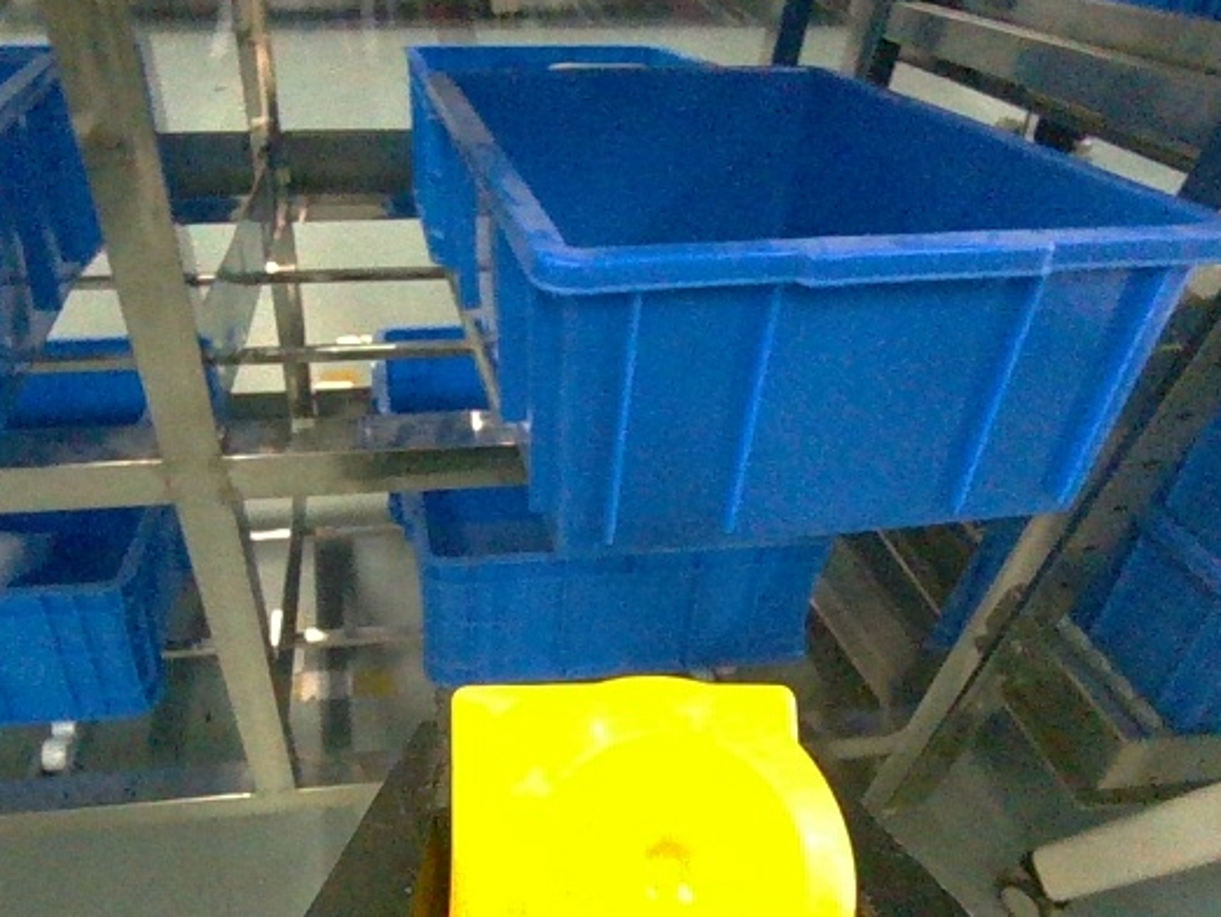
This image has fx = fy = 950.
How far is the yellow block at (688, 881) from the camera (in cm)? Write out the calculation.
Real size ≈ 2.9 cm
Edge pixels: (452, 881), (854, 881)
Size in the image = 854 - 452 = 402 px
Distance = focal length * real size / size in the image = 950 * 2.9 / 402 = 6.9 cm
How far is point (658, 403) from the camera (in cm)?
45.7
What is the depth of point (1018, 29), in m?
0.960
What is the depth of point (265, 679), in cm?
78.5
